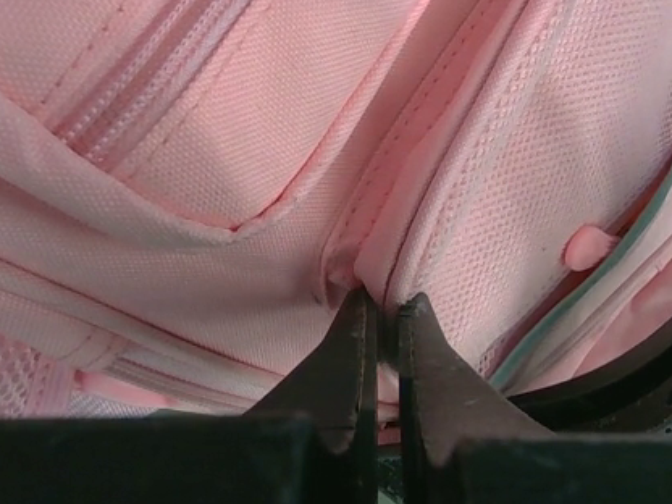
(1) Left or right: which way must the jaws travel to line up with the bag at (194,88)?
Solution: Left.
